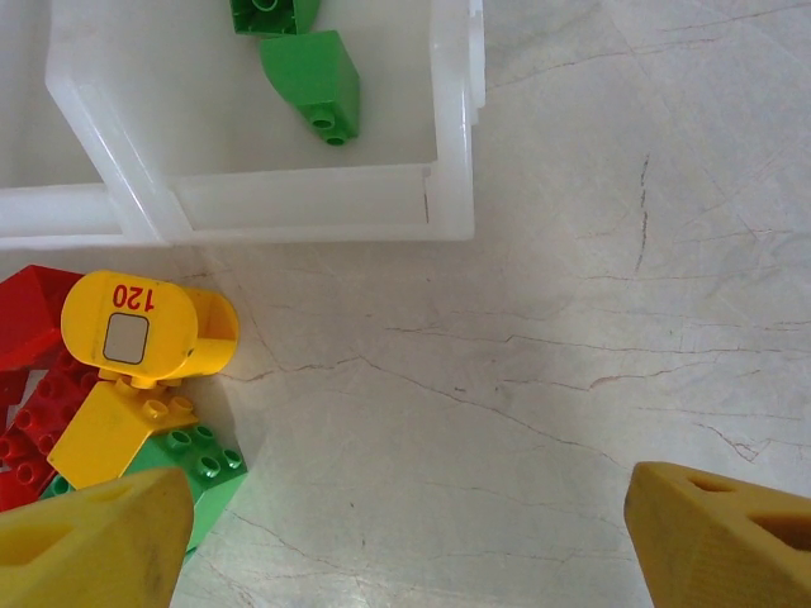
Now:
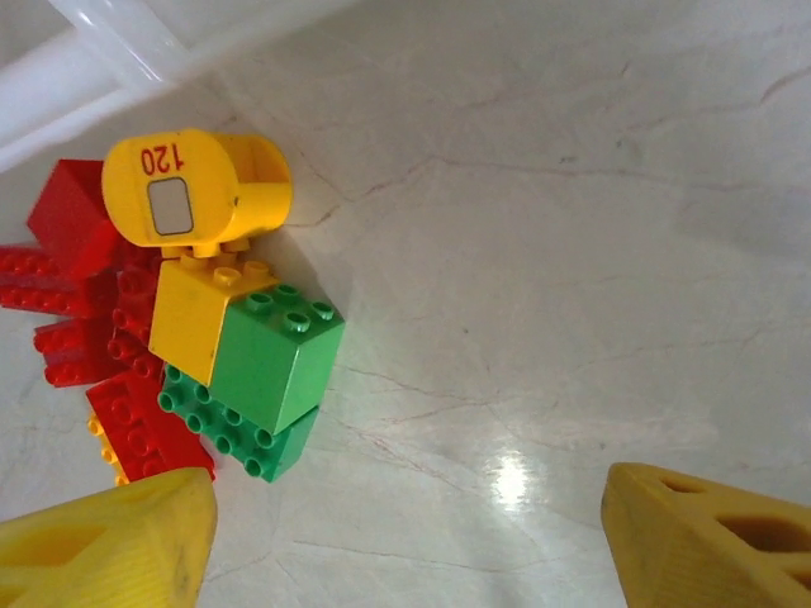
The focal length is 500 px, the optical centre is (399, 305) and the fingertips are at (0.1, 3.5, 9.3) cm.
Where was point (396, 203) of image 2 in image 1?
[322, 384]
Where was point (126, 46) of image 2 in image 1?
[142, 211]
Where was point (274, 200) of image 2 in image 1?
[219, 354]
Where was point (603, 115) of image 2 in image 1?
[490, 366]
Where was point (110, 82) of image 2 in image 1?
[113, 226]
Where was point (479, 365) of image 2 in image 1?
[356, 538]
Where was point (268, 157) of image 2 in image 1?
[223, 315]
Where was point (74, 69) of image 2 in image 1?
[84, 207]
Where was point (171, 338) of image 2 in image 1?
[76, 454]
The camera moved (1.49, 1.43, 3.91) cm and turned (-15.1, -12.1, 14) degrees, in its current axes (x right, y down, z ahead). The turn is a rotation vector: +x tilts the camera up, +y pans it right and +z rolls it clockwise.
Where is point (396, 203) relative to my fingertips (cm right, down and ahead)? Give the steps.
In image 1: (322, 384)
Lens distortion: small
Corrected for the turn = (322, 384) rotated by (15.1, 12.1, -14) degrees = (433, 255)
Parallax in y = 255 - 203 = 52 px
Pixels from centre = 255 - 305 = -50 px
Depth = (focal length * move down - pixels from centre * move ahead) / parallax = (500 * 1.43 - (-50) * 3.91) / 52 = (715 - (-195.5)) / 52 = 910.5 / 52 = 17.5 cm
Right of the camera = (x - centre x) * depth / focal length = (396 - 399) * 17.5 / 500 = -0.1 cm
Down from the camera = (y - centre y) * depth / focal length = (203 - 305) * 17.5 / 500 = -3.6 cm
Offset = (right, down, depth) - fingertips = (-0.1, -3.6, 17.5) - (0.1, 3.5, 9.3) = (-0.2, -7.1, 8.2) cm
If I closed now, would that point be between the fingertips? no
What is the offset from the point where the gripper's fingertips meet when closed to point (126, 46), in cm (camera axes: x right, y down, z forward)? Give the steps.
In image 1: (142, 211)
Lens distortion: small
Corrected for the turn = (142, 211) rotated by (15.1, 12.1, -14) degrees = (221, 134)
Parallax in x = 221 - 126 = 95 px
Pixels from centre = 221 - 399 = -178 px
Depth = (focal length * move right - pixels from centre * move ahead) / parallax = (500 * 1.49 - (-178) * 3.91) / 95 = (745 - (-695.98)) / 95 = 1440.98 / 95 = 15.2 cm
Right of the camera: about -8.4 cm
Down from the camera: about -8.0 cm
Offset = (right, down, depth) - fingertips = (-8.4, -8.0, 15.2) - (0.1, 3.5, 9.3) = (-8.5, -11.5, 5.9) cm
If I closed now, would that point be between the fingertips? no
